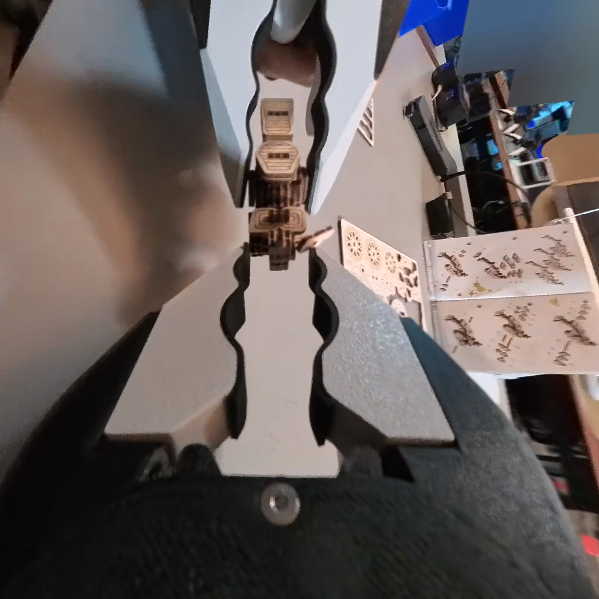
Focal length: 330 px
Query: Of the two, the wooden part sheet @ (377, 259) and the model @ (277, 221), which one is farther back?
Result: the wooden part sheet
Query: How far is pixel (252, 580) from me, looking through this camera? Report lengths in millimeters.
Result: 45 mm
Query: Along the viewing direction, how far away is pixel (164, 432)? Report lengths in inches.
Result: 2.5 in
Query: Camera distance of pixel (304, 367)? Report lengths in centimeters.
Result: 22.6 cm
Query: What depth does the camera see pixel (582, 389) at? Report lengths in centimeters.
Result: 38.1 cm
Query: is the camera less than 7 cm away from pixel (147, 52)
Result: no
